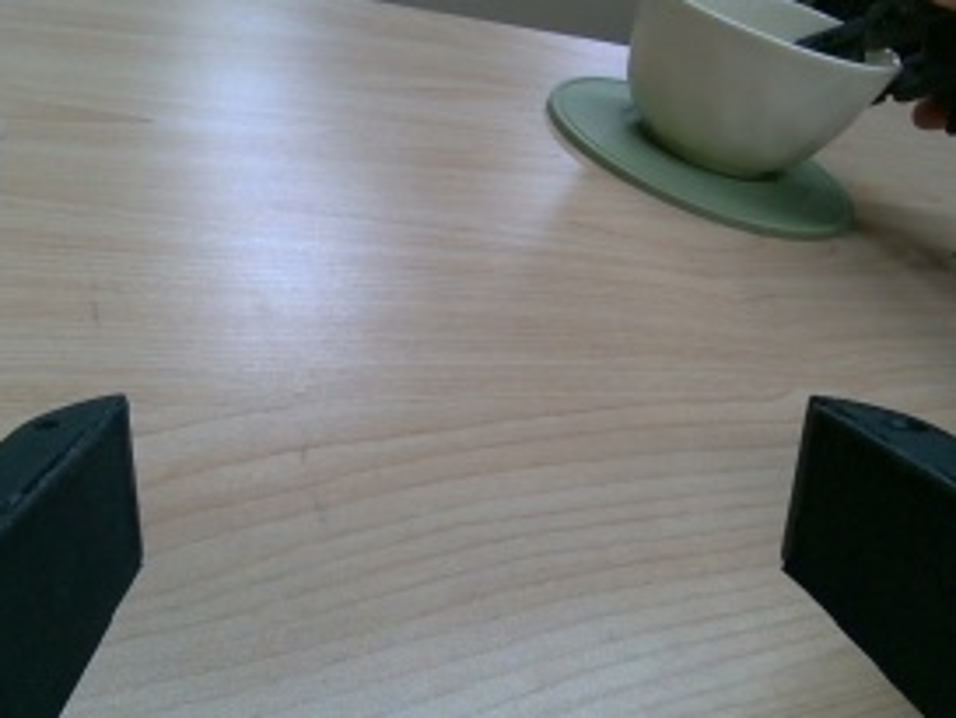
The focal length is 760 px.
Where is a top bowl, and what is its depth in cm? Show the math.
Location: (744, 99)
Edges: (633, 45), (852, 118)
Apparent size = √((852 - 633)² + (118 - 45)²) = 231 px
Physical size ≈ 10.0 cm
Distance = focal length × physical size / apparent size = 760 × 10.0 / 231 = 32.9 cm
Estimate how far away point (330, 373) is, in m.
0.195
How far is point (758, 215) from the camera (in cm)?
33.5
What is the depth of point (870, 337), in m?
0.284
